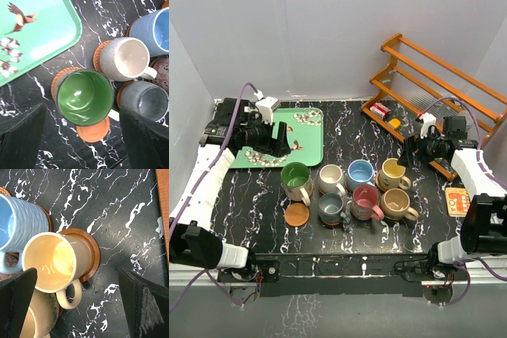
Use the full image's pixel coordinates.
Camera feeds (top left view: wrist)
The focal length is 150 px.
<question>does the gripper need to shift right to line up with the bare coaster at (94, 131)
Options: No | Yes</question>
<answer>Yes</answer>
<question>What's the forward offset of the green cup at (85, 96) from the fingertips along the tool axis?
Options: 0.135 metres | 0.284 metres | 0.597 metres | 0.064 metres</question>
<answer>0.135 metres</answer>
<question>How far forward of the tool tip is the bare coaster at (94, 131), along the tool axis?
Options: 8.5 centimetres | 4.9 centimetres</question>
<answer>8.5 centimetres</answer>
